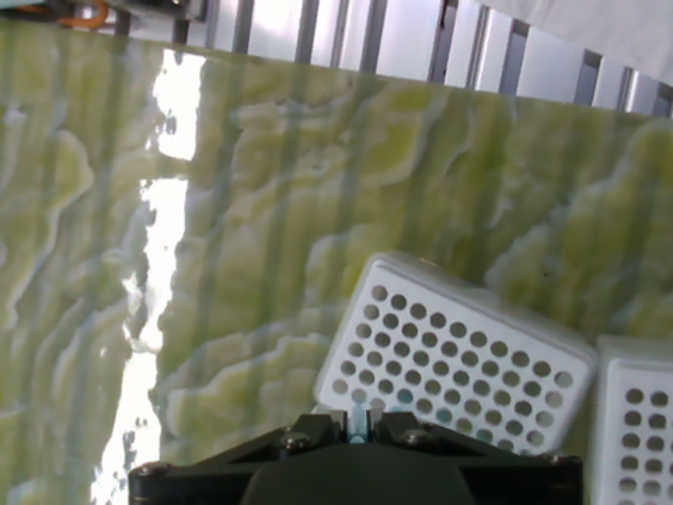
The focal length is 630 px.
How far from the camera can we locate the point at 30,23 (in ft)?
1.361

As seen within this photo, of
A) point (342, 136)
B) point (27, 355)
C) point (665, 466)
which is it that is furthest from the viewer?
point (27, 355)

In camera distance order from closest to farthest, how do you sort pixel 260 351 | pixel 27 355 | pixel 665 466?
1. pixel 665 466
2. pixel 260 351
3. pixel 27 355

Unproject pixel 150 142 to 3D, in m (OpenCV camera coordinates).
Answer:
(-0.115, -0.069, 0.400)

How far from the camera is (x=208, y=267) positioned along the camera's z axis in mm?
398

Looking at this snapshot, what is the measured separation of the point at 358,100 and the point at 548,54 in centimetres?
10.7

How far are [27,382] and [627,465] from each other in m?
0.374

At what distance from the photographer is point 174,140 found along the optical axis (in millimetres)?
396

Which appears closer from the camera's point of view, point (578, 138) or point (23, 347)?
point (578, 138)

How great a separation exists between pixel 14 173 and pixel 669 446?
1.355 ft

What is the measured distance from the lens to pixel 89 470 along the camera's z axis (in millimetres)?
434

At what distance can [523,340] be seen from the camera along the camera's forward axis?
0.295 metres

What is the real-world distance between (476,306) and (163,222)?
8.19 inches

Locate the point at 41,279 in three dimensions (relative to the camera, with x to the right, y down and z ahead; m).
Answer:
(-0.194, 0.018, 0.430)

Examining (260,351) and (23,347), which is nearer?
(260,351)

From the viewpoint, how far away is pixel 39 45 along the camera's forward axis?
1.359 ft

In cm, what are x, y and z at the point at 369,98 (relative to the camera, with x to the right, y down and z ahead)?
(1.9, -8.8, 36.1)

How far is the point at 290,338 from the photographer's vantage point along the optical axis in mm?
387

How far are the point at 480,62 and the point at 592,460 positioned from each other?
21.6 centimetres

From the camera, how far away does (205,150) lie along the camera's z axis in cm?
39.1

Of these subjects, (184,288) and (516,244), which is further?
(184,288)

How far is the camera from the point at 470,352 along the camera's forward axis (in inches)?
12.00

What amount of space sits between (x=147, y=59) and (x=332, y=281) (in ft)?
0.583
